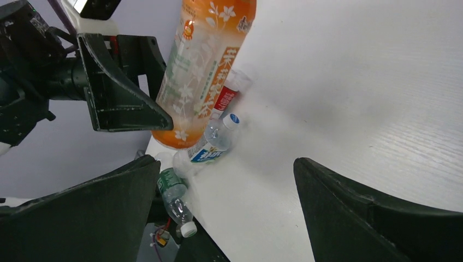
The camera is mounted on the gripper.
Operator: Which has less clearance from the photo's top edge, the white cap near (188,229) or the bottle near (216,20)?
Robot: the bottle
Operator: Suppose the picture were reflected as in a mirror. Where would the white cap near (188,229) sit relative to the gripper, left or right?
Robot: right
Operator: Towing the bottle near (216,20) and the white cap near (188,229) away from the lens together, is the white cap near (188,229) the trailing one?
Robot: no
